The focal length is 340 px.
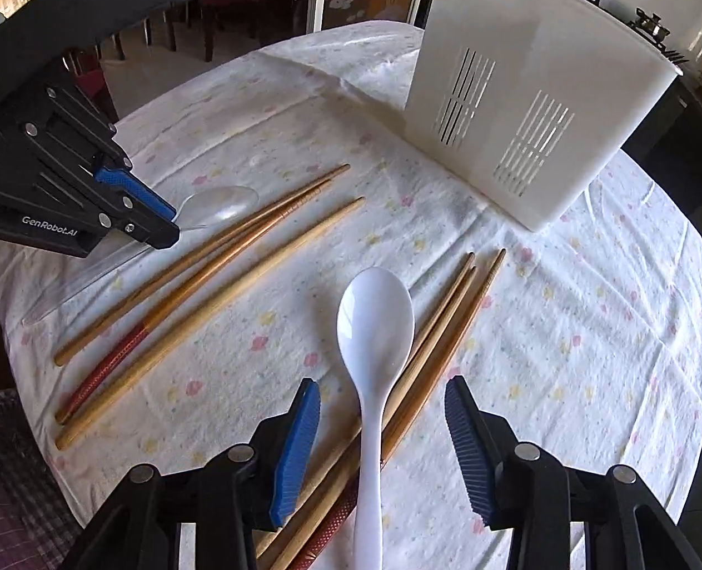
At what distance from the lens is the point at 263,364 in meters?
0.160

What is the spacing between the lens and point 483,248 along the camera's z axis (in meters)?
0.204

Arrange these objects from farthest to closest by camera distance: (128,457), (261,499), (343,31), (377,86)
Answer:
(343,31)
(377,86)
(128,457)
(261,499)

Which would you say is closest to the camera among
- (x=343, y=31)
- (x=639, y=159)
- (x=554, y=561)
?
(x=554, y=561)

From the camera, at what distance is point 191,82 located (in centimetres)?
27.8

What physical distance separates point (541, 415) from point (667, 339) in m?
0.159

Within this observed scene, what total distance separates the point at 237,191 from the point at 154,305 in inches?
3.50

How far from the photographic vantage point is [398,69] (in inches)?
12.26

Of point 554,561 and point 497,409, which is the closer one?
point 554,561

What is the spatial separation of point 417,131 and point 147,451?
0.868 ft

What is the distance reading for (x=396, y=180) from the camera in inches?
8.85

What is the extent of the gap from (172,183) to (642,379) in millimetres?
361

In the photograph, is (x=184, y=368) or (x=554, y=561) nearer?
(x=554, y=561)

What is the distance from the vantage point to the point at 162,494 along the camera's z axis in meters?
0.063

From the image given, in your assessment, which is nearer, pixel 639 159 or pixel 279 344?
pixel 279 344

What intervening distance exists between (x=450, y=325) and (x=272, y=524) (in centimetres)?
14.0

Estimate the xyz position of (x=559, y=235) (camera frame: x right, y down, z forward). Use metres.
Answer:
(0.155, -0.039, 0.221)

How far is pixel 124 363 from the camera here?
15.1 centimetres

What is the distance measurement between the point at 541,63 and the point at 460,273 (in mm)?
132

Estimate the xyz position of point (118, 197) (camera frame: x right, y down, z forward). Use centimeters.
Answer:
(-10.5, -4.0, 12.4)

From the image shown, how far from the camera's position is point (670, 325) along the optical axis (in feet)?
0.638

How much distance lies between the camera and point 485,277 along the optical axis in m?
0.196

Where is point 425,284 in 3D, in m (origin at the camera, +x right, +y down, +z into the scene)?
(0.041, 0.000, 0.189)
